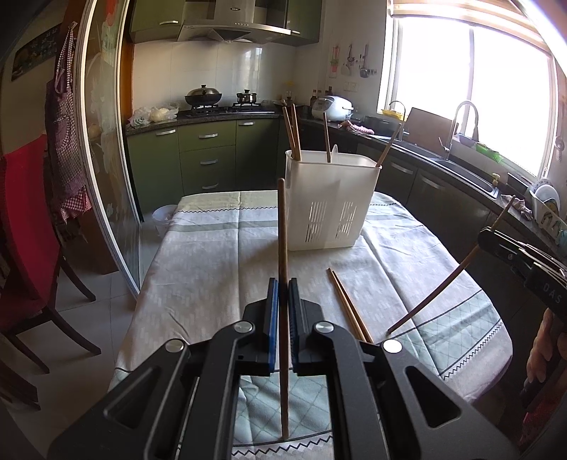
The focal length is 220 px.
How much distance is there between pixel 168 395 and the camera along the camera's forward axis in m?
0.043

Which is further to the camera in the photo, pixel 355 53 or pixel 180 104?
pixel 180 104

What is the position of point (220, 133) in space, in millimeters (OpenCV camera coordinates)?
(-478, -771, 1547)

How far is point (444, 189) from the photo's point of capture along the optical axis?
0.745 m

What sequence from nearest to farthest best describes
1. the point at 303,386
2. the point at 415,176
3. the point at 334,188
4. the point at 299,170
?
the point at 303,386
the point at 299,170
the point at 334,188
the point at 415,176

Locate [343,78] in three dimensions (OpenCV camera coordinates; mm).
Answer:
(572, -1417, 1588)

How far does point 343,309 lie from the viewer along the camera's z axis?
27.6 centimetres

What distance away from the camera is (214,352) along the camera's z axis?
0.063 m

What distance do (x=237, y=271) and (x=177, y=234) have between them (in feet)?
0.508

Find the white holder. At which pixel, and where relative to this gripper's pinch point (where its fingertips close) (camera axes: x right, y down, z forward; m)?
(332, 202), offset (0.076, -0.079, 0.191)

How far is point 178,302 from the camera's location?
264mm

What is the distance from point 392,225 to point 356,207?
193 mm

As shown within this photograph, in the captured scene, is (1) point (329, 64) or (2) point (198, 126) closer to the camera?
(2) point (198, 126)

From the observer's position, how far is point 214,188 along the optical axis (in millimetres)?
1798

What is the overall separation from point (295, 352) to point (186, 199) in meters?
0.507

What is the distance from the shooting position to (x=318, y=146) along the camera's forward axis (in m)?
1.400

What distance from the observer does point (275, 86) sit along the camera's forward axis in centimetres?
200.7

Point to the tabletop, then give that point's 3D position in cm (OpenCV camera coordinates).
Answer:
(213,255), at (-11.3, 3.9, 34.7)

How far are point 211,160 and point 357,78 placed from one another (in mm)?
1454
